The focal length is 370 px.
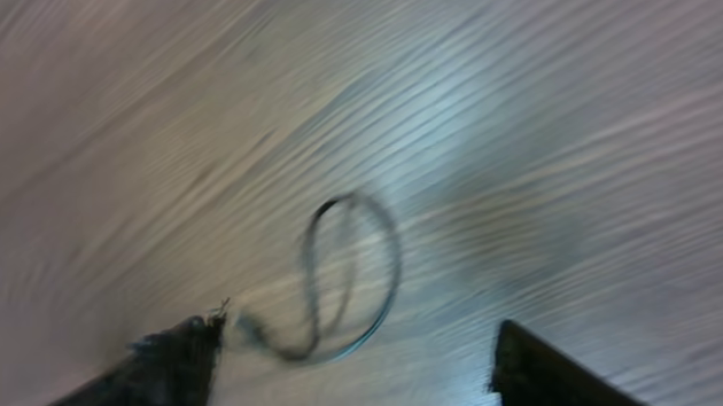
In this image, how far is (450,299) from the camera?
0.296 meters

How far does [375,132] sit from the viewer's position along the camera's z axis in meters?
0.298

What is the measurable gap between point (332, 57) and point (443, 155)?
0.120 meters

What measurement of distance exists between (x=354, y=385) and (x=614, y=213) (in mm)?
247

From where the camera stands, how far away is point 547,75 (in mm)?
262

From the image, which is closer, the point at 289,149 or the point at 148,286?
the point at 289,149

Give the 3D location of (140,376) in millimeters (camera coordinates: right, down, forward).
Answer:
(-37, 29, 62)

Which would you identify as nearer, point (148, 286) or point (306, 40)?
point (306, 40)

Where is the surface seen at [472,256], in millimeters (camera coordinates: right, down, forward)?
(86, 41, 288)

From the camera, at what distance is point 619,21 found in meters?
0.249

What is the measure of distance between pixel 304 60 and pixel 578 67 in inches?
8.11

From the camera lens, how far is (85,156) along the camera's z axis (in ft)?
1.235

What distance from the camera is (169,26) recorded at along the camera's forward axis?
0.337m

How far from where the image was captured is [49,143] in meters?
0.387

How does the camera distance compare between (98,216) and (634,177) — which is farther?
(98,216)

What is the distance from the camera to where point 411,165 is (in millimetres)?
293

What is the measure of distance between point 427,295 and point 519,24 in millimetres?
213

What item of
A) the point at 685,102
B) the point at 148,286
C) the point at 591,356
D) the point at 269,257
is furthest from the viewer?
the point at 148,286

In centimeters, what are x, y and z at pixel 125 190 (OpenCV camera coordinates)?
(-23.5, -1.2, 36.7)

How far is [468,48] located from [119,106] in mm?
328

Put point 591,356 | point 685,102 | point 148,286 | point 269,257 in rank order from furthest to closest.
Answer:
point 148,286 > point 269,257 > point 591,356 > point 685,102

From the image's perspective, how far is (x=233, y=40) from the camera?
0.322m

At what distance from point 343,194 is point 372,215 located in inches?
1.16
